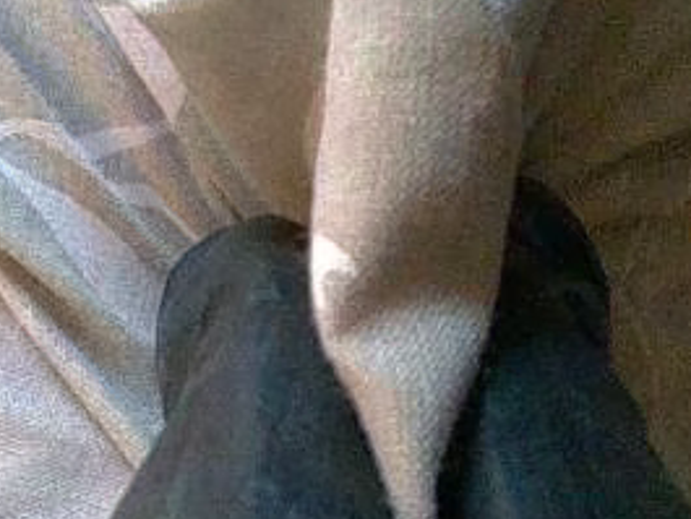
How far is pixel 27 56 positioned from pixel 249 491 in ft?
0.179

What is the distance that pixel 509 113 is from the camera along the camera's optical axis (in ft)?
0.208

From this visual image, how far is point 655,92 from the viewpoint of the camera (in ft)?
0.297

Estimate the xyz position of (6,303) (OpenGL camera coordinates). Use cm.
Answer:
(-3.1, -0.4, -9.6)

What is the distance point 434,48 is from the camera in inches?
2.36

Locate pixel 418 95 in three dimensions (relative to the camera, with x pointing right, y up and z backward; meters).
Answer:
(0.004, 0.009, -0.060)

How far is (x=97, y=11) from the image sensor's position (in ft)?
0.298

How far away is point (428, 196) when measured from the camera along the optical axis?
61mm

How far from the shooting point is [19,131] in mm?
94

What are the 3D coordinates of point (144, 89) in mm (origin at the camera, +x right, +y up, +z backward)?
(-17, 14, -91)

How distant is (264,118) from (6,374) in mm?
39

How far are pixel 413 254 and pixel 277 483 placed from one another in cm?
1.6

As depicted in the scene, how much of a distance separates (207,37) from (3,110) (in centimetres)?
3.2

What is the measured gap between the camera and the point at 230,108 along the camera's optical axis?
0.074m

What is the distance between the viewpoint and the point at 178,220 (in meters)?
0.090

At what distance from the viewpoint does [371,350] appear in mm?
61
